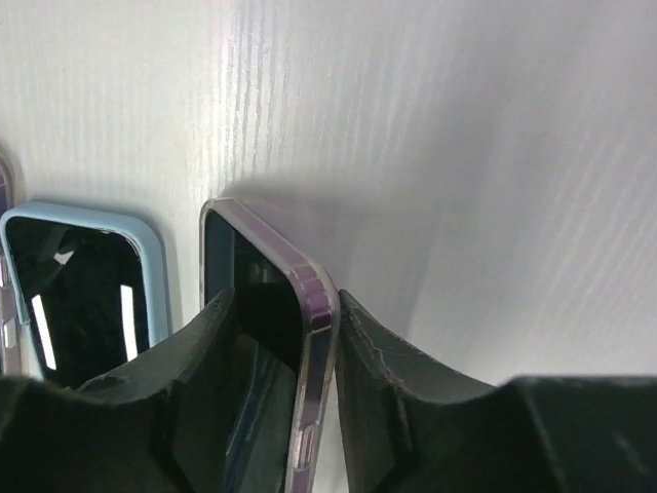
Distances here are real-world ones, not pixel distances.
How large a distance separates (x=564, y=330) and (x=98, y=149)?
18.4 centimetres

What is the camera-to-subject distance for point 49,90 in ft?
0.52

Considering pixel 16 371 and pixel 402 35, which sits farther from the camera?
pixel 16 371

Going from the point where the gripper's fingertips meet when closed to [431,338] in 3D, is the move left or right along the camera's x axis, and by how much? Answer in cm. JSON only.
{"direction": "right", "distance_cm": 5.4}

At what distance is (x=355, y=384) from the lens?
0.09m

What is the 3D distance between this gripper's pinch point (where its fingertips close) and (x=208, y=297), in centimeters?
3.9

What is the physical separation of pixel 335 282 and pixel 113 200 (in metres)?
0.10

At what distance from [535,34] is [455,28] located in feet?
0.07

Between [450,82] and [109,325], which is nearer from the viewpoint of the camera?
[450,82]

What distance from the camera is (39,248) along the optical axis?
18.1 cm

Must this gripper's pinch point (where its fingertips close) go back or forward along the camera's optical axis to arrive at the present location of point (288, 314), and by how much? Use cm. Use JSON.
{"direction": "back", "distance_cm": 1.8}

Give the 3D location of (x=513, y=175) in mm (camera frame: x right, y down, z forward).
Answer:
(57, -22, 142)

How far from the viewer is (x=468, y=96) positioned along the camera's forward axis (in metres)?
0.14

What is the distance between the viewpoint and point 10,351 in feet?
0.72

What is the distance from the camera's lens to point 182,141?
157 mm

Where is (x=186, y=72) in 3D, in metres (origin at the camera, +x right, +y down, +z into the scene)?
(-0.049, -0.059, 0.147)

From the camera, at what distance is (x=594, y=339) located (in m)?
0.16

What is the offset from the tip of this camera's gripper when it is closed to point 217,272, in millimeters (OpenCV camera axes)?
(-26, -8, 11)

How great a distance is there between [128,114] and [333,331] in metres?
0.11

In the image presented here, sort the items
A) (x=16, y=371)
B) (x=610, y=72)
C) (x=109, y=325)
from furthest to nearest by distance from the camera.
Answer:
(x=16, y=371), (x=109, y=325), (x=610, y=72)

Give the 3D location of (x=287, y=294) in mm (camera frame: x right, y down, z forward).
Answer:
(-12, 14, 129)

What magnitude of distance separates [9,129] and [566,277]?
217 mm

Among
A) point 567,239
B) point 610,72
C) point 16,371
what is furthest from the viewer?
point 16,371

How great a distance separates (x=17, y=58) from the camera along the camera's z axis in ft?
0.51

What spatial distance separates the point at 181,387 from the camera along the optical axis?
0.07 meters

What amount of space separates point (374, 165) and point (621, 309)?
0.09 metres

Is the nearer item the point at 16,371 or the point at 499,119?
the point at 499,119
